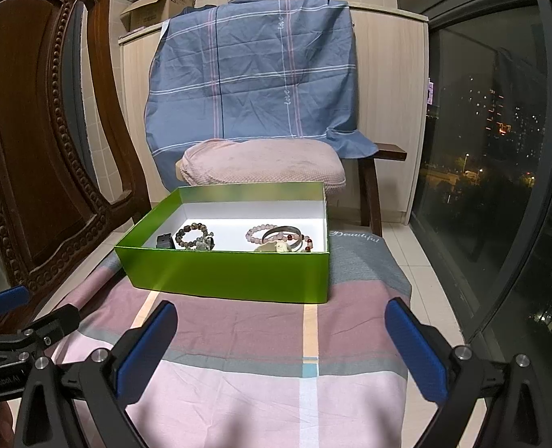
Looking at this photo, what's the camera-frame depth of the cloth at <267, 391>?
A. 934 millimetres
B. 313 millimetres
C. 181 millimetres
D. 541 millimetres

C

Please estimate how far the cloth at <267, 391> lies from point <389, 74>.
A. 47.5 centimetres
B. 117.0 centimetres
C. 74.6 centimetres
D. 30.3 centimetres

B

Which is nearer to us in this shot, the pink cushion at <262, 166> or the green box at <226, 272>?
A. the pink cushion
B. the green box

B

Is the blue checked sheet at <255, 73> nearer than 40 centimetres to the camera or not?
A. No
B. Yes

A

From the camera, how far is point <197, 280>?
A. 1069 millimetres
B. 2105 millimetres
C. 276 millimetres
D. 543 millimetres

C

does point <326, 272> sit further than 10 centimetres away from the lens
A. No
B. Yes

B

